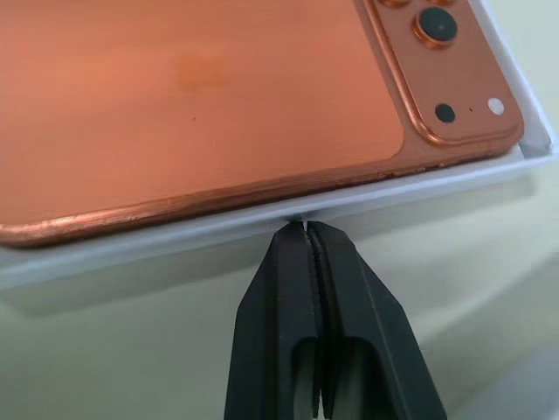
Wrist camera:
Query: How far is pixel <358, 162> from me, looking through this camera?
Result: around 0.091 m
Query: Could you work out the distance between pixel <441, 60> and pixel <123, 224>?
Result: around 0.101 m
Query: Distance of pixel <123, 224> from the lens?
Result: around 0.081 m
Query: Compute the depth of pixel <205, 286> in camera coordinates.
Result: around 0.092 m
